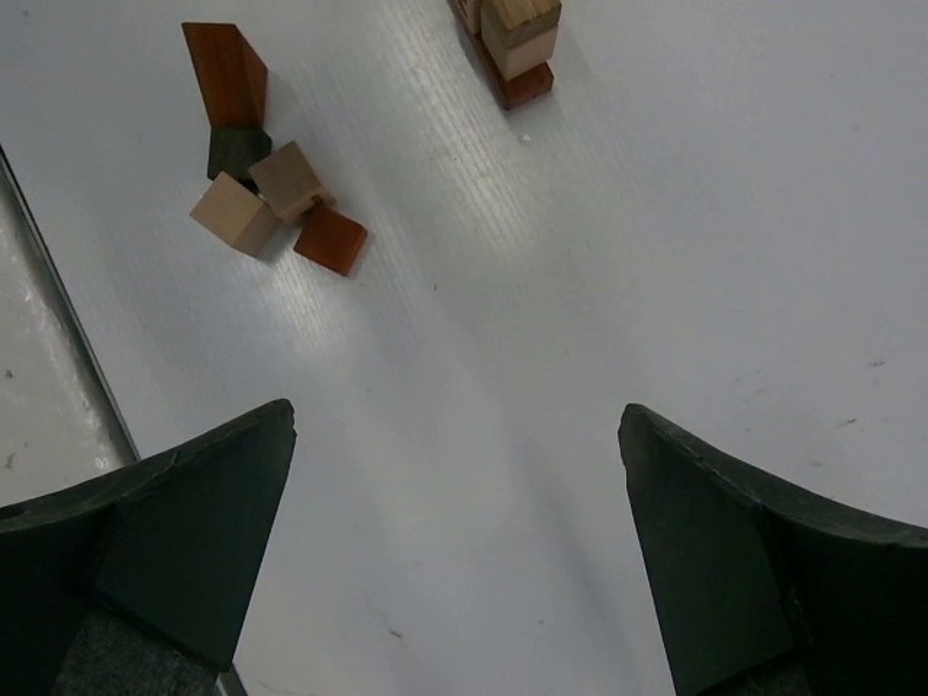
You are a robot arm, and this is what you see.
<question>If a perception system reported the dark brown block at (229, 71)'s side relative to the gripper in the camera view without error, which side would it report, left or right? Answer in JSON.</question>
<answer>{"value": "left"}</answer>
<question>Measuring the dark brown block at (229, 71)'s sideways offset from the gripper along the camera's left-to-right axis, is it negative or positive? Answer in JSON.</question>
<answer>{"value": "negative"}</answer>
